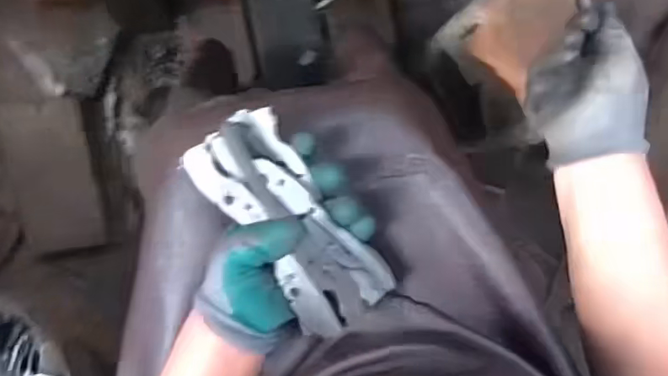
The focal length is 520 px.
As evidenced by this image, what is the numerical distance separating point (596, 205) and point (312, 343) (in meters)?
0.253

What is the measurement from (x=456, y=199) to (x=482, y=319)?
0.100 metres

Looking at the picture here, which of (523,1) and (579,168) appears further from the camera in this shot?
(523,1)

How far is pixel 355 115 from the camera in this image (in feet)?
1.397

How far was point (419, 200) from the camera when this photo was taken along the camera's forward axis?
42.4cm

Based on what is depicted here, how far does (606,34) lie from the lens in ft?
1.261

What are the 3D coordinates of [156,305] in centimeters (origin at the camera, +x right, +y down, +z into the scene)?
(-15.0, 9.9, 44.4)

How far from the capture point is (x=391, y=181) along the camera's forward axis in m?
0.425

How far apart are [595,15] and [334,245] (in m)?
0.270

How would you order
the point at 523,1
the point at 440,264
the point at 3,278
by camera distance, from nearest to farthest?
the point at 440,264 < the point at 523,1 < the point at 3,278

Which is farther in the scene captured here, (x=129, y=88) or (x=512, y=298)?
(x=129, y=88)

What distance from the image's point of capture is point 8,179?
2.822ft

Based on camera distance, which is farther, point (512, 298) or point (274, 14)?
point (274, 14)

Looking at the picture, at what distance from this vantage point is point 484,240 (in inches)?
16.30

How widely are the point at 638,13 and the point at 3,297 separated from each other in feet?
3.009

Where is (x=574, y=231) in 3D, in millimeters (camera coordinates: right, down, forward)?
(183, 33, 385)

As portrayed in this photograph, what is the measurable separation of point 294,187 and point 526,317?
209 mm

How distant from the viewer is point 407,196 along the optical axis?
0.426 m

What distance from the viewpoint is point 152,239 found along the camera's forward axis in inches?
17.77

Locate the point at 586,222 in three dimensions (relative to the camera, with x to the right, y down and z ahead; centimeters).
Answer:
(18.8, 2.6, 37.6)

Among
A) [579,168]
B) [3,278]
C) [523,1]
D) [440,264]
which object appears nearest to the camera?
[579,168]

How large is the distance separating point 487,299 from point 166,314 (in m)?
0.265

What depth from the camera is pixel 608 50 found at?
381 mm
